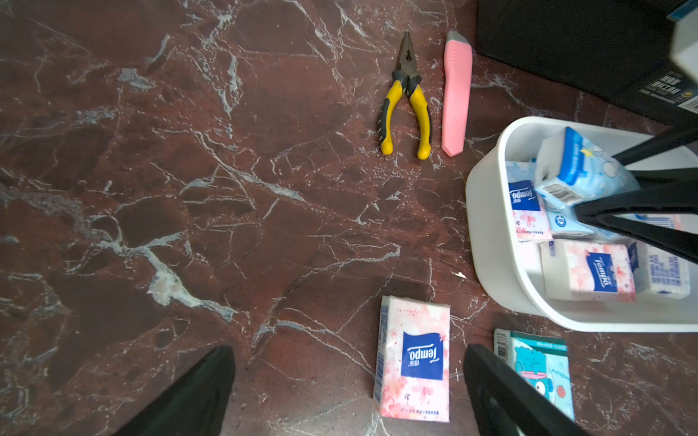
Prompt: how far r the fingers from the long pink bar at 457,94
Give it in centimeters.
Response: 28.5

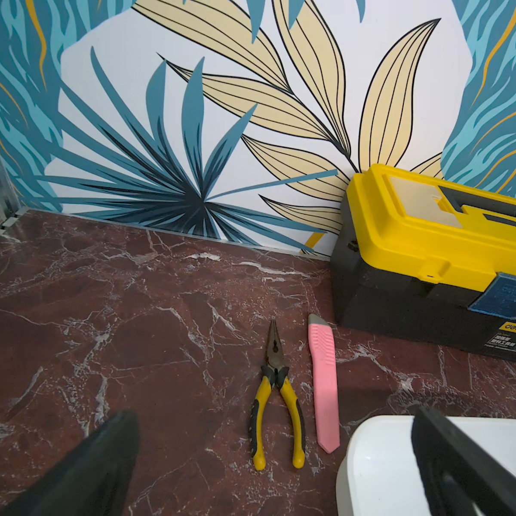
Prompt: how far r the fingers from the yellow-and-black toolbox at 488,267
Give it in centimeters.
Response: 33.2

